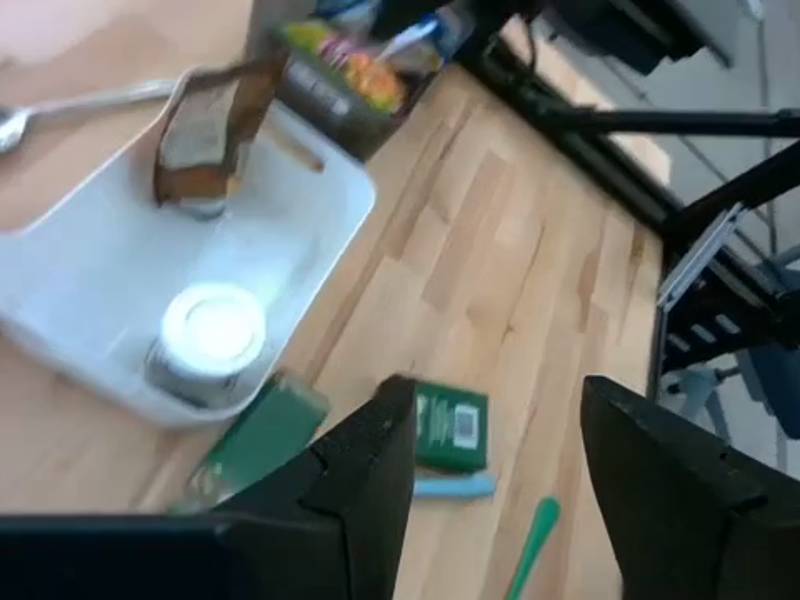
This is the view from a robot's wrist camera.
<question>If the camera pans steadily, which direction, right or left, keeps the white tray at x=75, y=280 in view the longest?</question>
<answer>Left.</answer>
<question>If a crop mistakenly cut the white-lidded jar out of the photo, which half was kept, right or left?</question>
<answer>Right.</answer>
